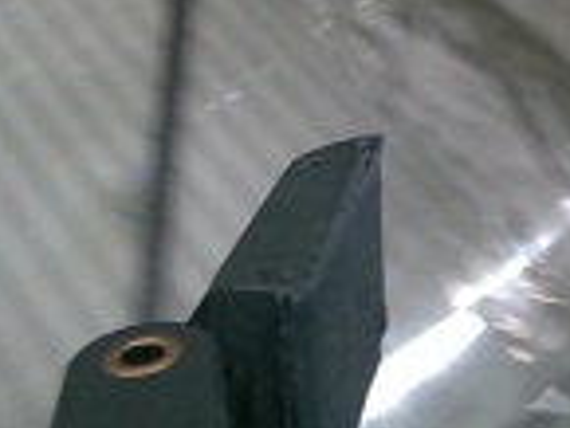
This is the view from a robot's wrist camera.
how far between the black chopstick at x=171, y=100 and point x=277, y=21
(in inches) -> around 1.7 inches
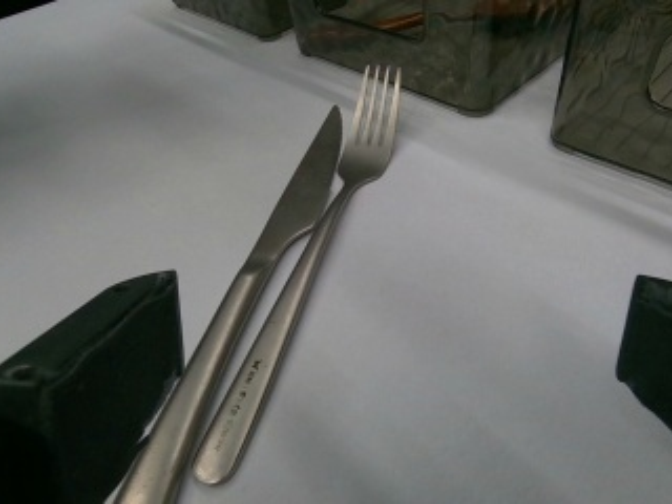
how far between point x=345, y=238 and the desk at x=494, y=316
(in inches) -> around 2.6 inches
